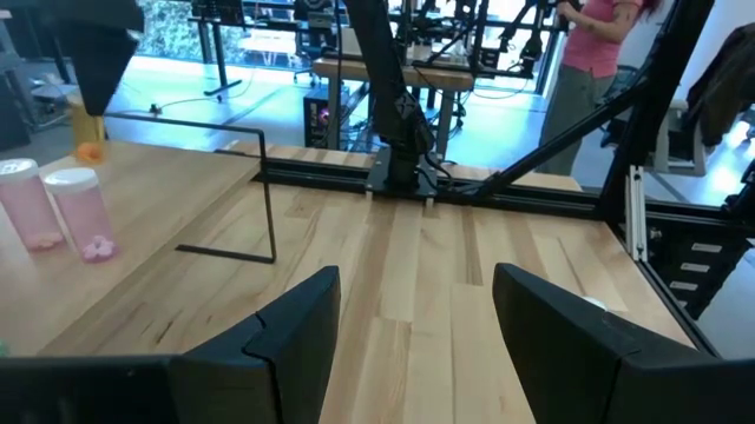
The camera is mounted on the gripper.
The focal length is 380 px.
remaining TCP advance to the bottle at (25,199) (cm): 14
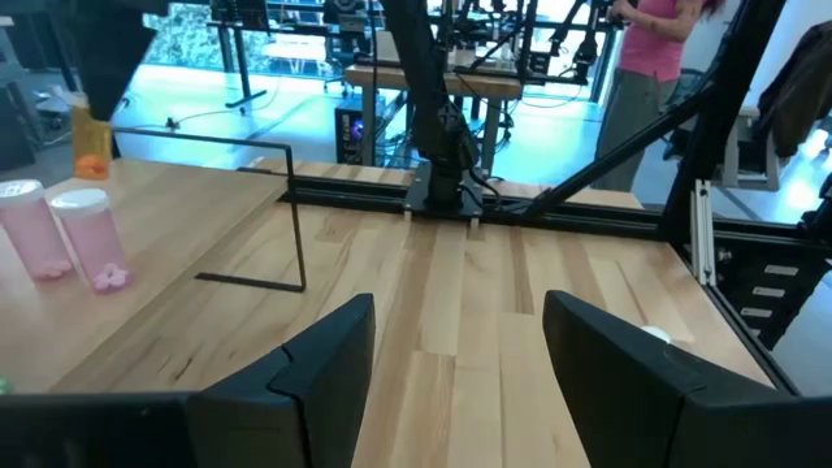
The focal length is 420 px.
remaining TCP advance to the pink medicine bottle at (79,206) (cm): 13
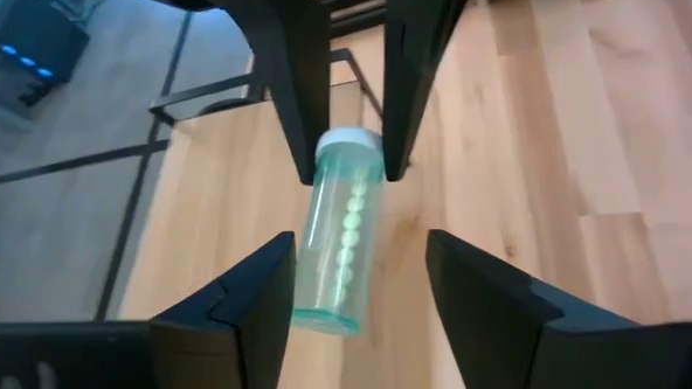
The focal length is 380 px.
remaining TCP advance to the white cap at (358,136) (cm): 3
